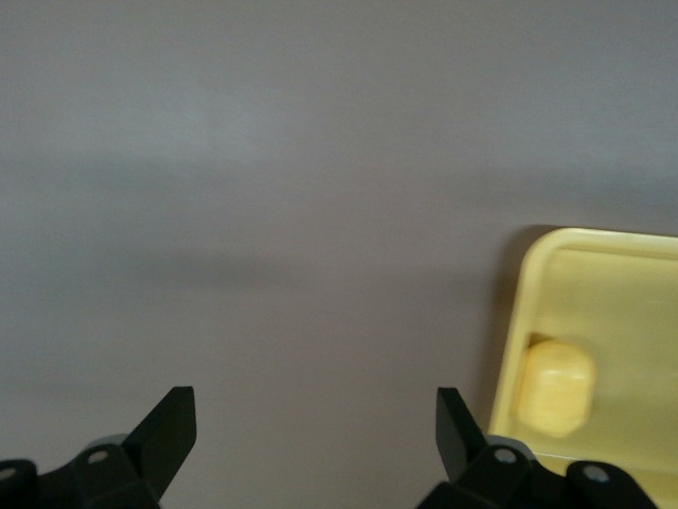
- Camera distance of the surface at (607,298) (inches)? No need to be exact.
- 15in
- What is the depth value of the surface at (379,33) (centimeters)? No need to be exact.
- 35cm
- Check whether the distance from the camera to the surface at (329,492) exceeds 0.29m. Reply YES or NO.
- YES
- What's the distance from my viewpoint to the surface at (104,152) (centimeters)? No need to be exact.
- 41cm
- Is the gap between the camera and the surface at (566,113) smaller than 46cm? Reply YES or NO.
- YES
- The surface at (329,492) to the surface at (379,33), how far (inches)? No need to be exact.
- 18in
